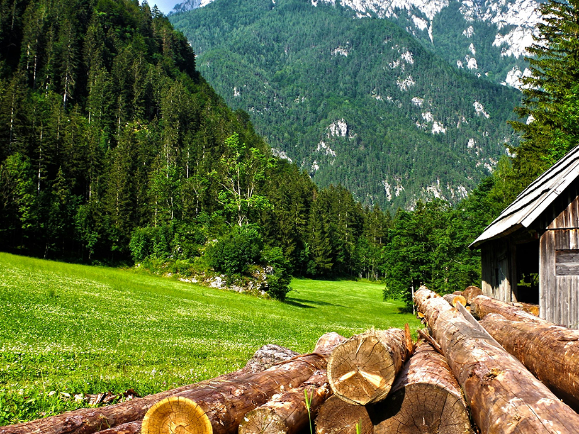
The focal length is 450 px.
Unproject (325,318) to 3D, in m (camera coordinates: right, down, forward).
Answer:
(2.68, 7.57, 33.27)

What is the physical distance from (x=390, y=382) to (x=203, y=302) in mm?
28077

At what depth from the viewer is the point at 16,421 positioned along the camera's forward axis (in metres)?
5.90

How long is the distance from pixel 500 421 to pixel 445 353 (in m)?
2.93

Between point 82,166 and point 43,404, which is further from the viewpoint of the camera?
point 82,166

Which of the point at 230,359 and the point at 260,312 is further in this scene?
the point at 260,312

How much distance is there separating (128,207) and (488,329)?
232 ft

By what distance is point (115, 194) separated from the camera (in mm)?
72869

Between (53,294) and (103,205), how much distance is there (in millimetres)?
50925

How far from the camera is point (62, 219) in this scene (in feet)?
209

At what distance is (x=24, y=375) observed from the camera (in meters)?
9.13

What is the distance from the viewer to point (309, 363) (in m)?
6.15

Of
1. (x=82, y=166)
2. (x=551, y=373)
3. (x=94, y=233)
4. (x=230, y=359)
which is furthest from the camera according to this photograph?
(x=82, y=166)

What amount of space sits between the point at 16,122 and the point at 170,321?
68120 millimetres

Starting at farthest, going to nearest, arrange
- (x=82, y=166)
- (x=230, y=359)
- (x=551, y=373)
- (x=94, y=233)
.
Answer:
(x=82, y=166) → (x=94, y=233) → (x=230, y=359) → (x=551, y=373)

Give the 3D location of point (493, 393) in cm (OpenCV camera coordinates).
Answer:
(169, 146, 365)

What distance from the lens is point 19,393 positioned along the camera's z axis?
725 cm

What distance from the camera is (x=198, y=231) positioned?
209 ft

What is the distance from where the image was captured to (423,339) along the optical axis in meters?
8.64

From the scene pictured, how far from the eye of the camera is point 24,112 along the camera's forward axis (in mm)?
75957

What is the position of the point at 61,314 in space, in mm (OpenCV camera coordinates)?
(-9282, 3998, 18645)

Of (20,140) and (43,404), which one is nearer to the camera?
(43,404)

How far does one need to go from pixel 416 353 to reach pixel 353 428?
2.49 metres
